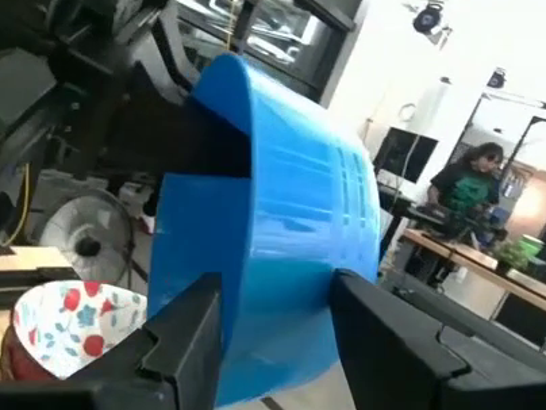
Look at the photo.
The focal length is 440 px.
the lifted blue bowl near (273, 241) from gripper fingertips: 14 mm.
